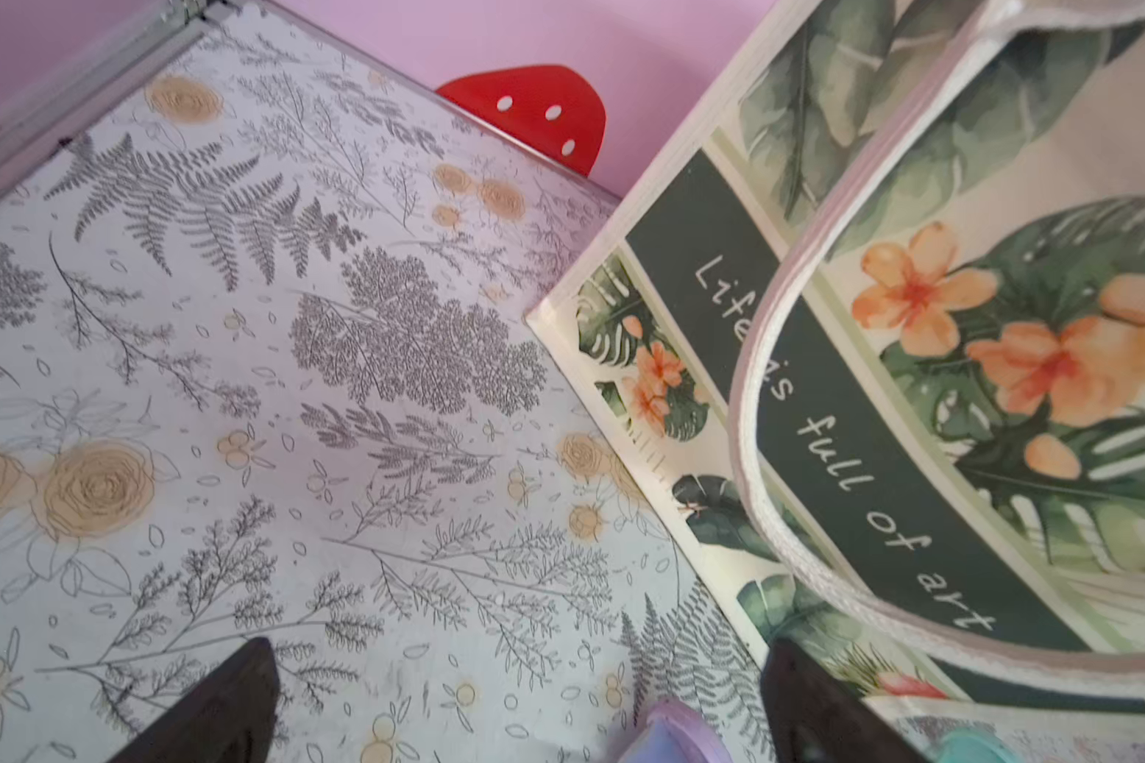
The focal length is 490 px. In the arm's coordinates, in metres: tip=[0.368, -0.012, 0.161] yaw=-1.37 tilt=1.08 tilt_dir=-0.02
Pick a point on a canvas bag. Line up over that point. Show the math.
Canvas bag: at (967, 134)
Where the gripper would land: (390, 687)
Offset right in the image ≈ 0.126 m
Offset up in the image ≈ 0.138 m
Image right, in the arm's axes = (cos(yaw), sin(yaw)) = (cos(-1.37), sin(-1.37)) = (0.199, -0.980)
Image up, in the arm's axes = (-sin(yaw), cos(yaw)) = (0.980, 0.199)
Move = offset right × image right + offset up × image up = 0.126 × (0.199, -0.980) + 0.138 × (0.980, 0.199) = (0.160, -0.096) m
New position = tip + move = (0.368, -0.012) + (0.160, -0.096) = (0.528, -0.108) m
Length of the move = √(0.160² + (-0.096)²) = 0.187 m
Lined up to begin with (within 0.02 m)? 0.187 ≥ 0.02, so no
